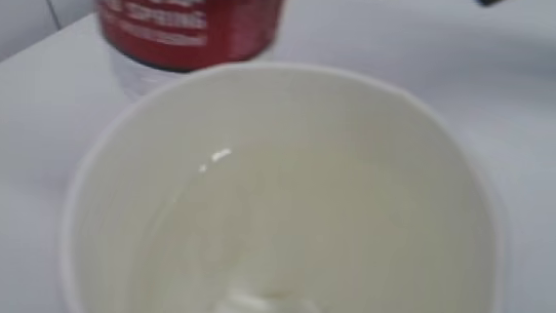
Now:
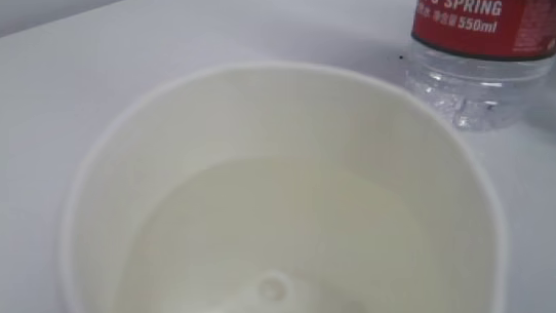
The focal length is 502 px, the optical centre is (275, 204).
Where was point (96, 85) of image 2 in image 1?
out of view
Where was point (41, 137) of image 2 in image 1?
out of view
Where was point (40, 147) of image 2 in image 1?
out of view
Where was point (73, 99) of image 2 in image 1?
out of view
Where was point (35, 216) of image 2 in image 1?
out of view
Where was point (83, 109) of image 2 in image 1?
out of view
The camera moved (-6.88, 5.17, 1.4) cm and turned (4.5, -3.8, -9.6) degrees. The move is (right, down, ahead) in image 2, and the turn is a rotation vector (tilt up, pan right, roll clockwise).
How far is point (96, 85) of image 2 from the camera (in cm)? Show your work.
In image 1: out of view, so can't triangulate
Depth ~ 26.8 cm
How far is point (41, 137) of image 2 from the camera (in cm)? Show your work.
In image 1: out of view, so can't triangulate
Depth ~ 22.9 cm
